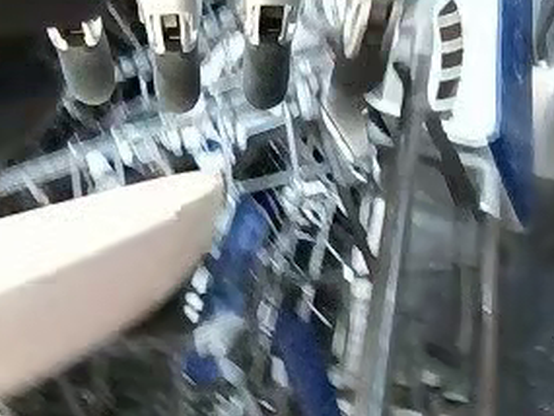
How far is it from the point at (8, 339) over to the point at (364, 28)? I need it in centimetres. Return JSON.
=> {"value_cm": 9.7}
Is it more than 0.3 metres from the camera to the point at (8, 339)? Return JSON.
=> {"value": false}
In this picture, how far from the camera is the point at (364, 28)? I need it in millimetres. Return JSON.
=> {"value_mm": 138}
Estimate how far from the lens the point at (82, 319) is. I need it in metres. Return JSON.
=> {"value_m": 0.122}
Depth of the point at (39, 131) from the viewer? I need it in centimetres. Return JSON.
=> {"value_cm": 6.5}
